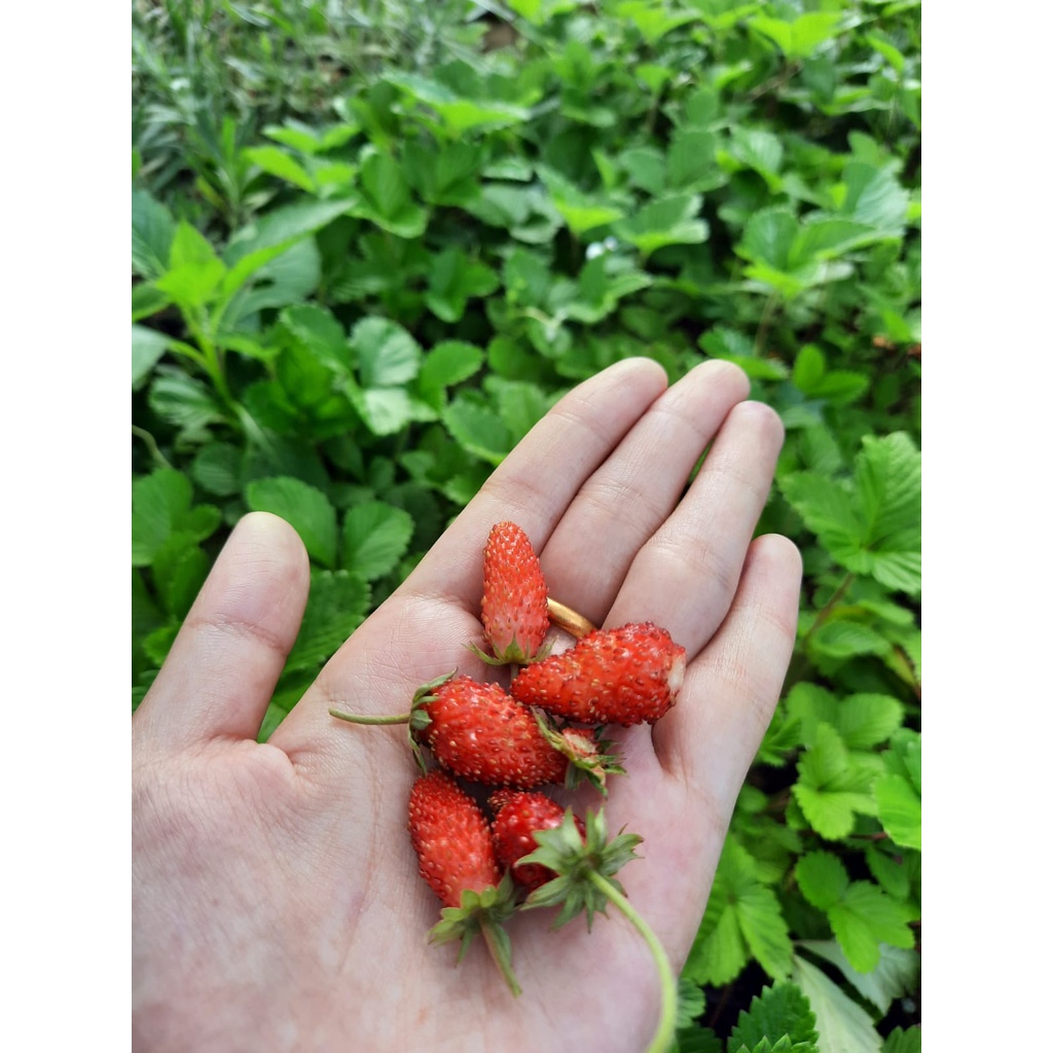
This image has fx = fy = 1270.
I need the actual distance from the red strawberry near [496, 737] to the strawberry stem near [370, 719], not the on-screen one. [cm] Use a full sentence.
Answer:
Measured in 3D, the distance from the red strawberry near [496, 737] to the strawberry stem near [370, 719] is 2.1 centimeters.
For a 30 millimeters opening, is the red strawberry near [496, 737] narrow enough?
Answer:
yes
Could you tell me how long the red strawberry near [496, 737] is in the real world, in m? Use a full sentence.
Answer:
At full length, the red strawberry near [496, 737] measures close to 0.049 meters.
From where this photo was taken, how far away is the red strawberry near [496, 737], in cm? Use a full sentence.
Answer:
From the viewpoint of this photo, the red strawberry near [496, 737] is 21.0 centimeters away.
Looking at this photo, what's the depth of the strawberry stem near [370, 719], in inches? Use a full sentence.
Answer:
The distance from the camera to the strawberry stem near [370, 719] is 8.3 inches.
